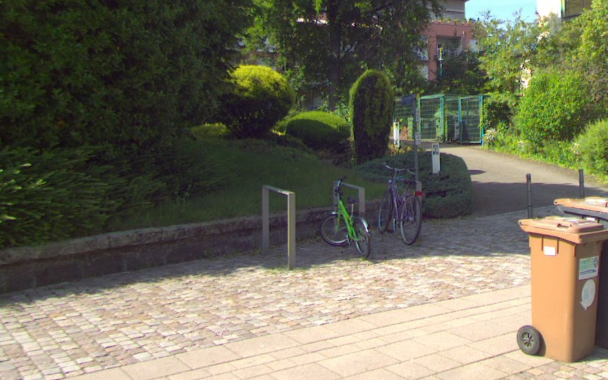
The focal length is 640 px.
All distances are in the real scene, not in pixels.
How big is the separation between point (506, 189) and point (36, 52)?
1175 centimetres

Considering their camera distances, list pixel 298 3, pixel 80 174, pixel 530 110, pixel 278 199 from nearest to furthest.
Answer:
1. pixel 80 174
2. pixel 278 199
3. pixel 530 110
4. pixel 298 3

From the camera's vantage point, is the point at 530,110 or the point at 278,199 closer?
the point at 278,199

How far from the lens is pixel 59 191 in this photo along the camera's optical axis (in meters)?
7.44

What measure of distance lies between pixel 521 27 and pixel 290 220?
19.1 metres

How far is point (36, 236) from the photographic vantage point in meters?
6.98

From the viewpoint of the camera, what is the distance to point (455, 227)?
10.5m

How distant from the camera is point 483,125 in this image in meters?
27.1

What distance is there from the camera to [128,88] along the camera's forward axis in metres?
8.51

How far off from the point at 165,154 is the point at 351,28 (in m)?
28.1

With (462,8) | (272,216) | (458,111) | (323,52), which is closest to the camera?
(272,216)

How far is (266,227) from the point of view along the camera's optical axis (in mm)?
8423

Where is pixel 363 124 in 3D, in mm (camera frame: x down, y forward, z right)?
(-1540, 15620, 1474)

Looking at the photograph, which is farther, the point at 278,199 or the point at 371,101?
the point at 371,101

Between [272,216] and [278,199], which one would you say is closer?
[272,216]

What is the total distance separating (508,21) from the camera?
25.7 meters

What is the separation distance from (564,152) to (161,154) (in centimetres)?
1544

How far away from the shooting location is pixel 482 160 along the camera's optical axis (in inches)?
875

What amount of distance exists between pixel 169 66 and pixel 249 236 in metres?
2.39

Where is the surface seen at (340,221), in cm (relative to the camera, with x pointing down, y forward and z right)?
(42, 915, 53)

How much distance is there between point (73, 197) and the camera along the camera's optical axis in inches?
297

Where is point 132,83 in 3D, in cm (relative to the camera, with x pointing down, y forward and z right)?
(-128, 822, -209)

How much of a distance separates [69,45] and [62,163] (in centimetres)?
127
